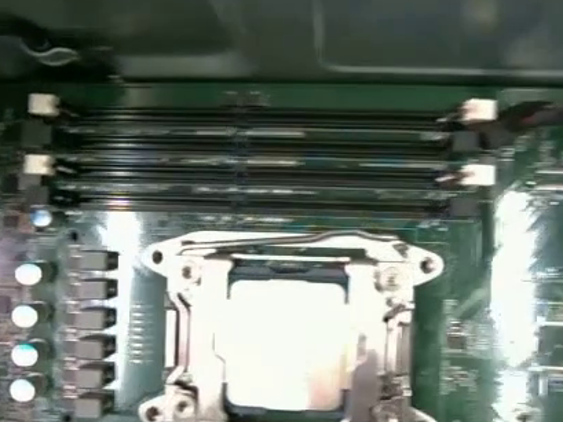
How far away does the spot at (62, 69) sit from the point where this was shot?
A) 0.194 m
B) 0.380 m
A) 0.194 m
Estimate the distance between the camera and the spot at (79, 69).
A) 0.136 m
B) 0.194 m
B) 0.194 m
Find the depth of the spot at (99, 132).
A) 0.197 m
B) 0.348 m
A) 0.197 m
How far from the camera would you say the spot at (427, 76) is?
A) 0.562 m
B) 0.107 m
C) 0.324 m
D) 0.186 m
D) 0.186 m
